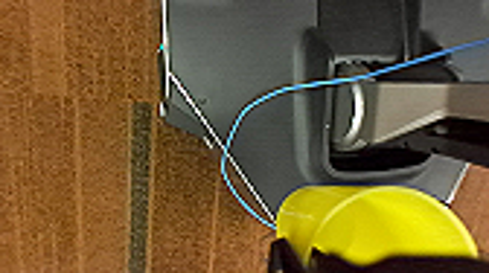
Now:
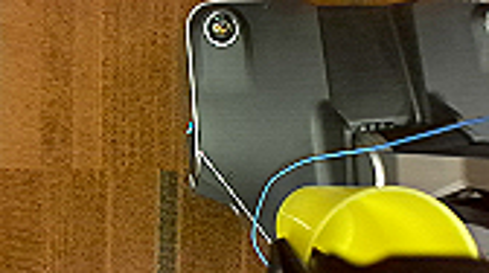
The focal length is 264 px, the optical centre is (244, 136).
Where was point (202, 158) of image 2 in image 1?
[172, 80]
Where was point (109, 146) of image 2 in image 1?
[74, 71]
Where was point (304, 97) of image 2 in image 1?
[289, 21]
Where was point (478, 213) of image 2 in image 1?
[452, 143]
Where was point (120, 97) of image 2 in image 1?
[85, 15]
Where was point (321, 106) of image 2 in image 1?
[307, 33]
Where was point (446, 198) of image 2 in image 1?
[423, 128]
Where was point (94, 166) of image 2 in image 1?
[58, 92]
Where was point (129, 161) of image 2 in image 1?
[97, 89]
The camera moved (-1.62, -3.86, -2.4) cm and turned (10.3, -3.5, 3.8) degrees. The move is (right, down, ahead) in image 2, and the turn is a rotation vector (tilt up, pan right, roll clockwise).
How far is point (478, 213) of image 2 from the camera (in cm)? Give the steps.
In image 1: (452, 143)
Lens distortion: small
With the camera's turn undone = (452, 143) rotated by (-10.3, 3.5, -3.8) degrees = (485, 177)
Disparity in y = 177 - 213 = -36 px
Pixels from centre = 177 - 136 = 41 px
Depth = (focal length · move down - pixels from centre · move ahead) / disparity = (264 · (-3.86) - 41 · (-2.4)) / (-36) = (-1019.04 - (-98.4)) / (-36) = -920.64 / (-36) = 25.6 cm
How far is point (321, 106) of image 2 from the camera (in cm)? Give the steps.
In image 1: (307, 33)
Lens distortion: small
With the camera's turn undone = (307, 33) rotated by (-10.3, 3.5, -3.8) degrees = (315, 79)
Disparity in y = 79 - 106 = -27 px
Pixels from centre = 79 - 136 = -57 px
Depth = (focal length · move down - pixels from centre · move ahead) / disparity = (264 · (-3.86) - (-57) · (-2.4)) / (-27) = (-1019.04 - 136.8) / (-27) = -1155.84 / (-27) = 42.8 cm
